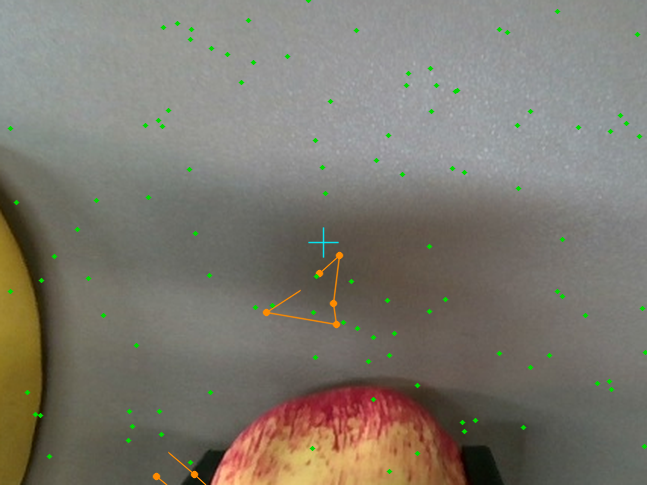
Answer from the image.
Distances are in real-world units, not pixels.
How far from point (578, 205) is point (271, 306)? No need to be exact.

Around 9 centimeters.

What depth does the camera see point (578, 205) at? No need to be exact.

I'd estimate 15 centimeters.

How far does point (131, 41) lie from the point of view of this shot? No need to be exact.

It's 17 centimeters away.

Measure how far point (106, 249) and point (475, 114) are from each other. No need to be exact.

Straight line: 11 centimeters.

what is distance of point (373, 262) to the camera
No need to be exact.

Point (373, 262) sits about 16 centimeters away.

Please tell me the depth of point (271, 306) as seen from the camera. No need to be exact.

17 centimeters.

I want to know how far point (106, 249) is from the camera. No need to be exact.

The depth is 18 centimeters.

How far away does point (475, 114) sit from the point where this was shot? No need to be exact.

About 16 centimeters.

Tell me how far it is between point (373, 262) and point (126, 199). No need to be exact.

~7 centimeters

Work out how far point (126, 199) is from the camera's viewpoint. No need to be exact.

The depth is 18 centimeters.

